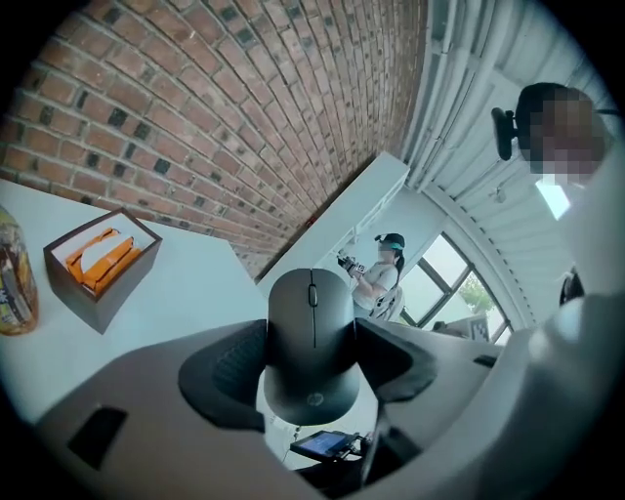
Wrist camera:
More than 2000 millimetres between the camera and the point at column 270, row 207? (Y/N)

N

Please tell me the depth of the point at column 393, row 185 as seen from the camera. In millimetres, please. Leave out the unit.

966

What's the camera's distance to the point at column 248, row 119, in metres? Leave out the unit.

0.354

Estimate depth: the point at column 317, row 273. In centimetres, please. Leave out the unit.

11.2

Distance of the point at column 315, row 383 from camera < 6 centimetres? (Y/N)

N

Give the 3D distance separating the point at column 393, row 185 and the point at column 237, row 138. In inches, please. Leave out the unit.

40.6

